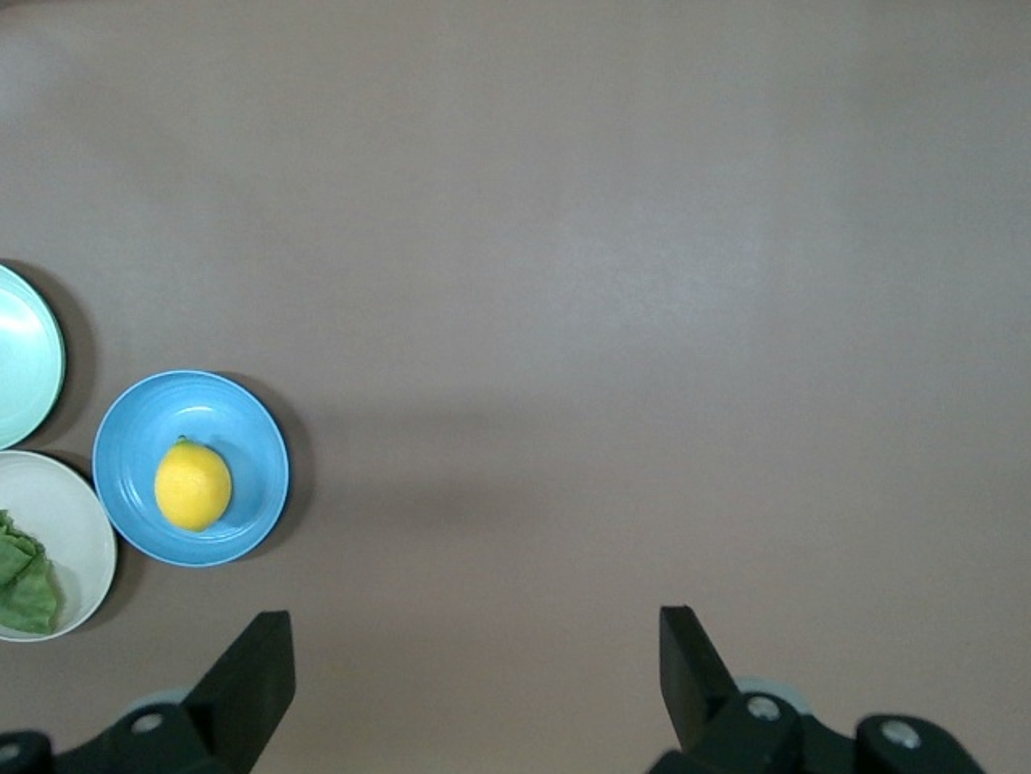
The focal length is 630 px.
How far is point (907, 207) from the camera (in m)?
0.59
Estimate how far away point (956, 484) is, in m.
0.61
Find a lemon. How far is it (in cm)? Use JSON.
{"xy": [192, 486], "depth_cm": 57.9}
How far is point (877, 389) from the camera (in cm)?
60.7
